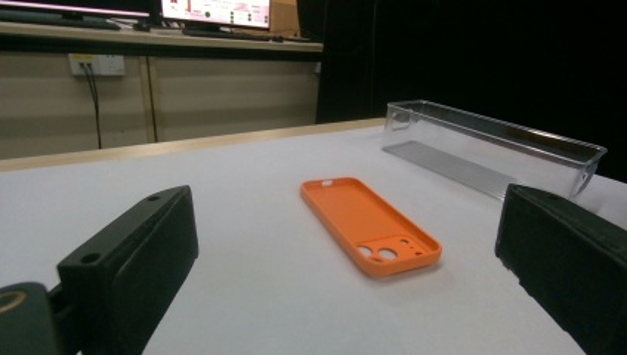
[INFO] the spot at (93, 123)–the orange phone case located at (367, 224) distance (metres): 1.37
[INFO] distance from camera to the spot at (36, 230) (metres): 0.25
